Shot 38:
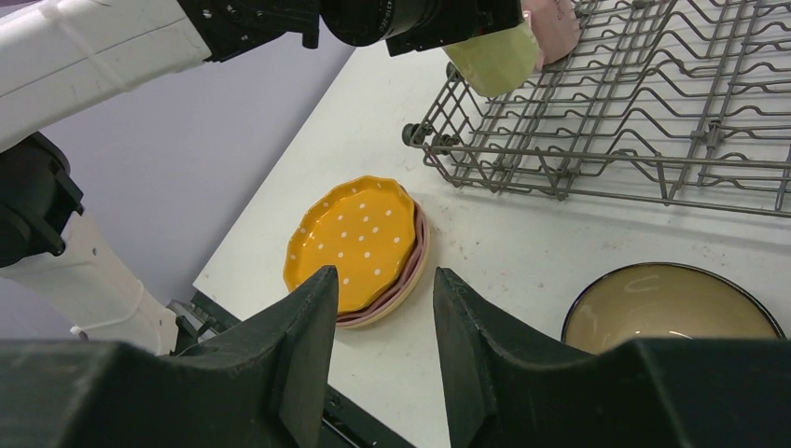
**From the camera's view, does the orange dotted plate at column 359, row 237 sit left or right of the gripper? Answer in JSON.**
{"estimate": "left"}

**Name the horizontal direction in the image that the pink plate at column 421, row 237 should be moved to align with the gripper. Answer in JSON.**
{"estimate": "left"}

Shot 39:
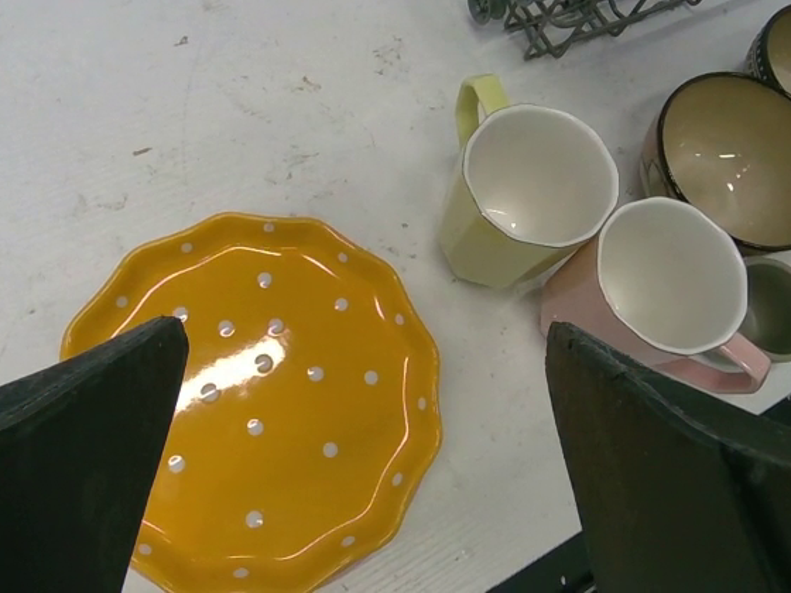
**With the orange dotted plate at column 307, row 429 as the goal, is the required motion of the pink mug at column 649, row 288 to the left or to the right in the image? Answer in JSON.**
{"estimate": "left"}

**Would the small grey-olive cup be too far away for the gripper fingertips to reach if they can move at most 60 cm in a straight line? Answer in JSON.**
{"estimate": false}

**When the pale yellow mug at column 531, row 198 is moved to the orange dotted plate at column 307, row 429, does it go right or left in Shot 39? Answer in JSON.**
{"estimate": "left"}

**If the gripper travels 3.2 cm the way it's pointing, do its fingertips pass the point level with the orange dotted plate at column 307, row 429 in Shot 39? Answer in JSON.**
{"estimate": false}

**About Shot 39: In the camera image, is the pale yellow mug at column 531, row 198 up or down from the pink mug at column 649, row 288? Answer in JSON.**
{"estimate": "up"}

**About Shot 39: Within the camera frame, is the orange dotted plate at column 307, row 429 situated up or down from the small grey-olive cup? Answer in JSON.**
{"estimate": "down"}

